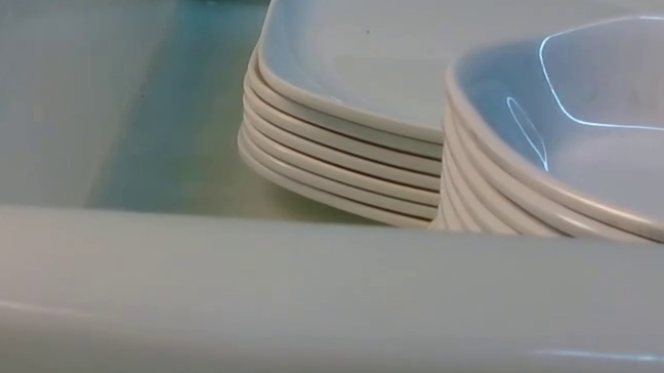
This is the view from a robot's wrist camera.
Which one is closer to the lens, point [131, 324] or point [93, 87], in this image?
point [131, 324]
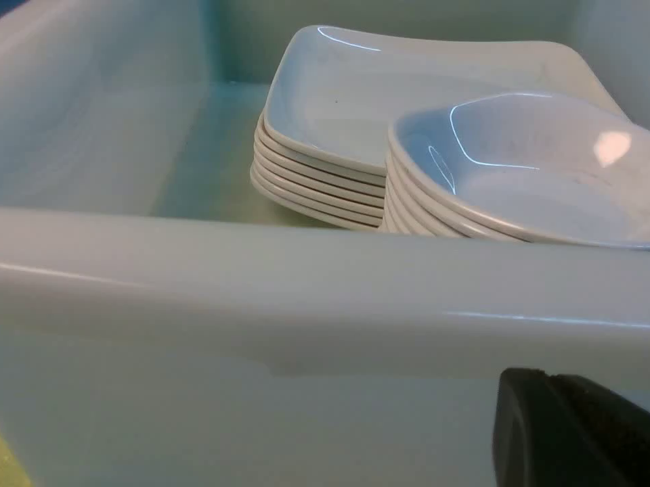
Which one is closer to the lens, point [38, 124] or point [648, 369], in this image?
point [648, 369]
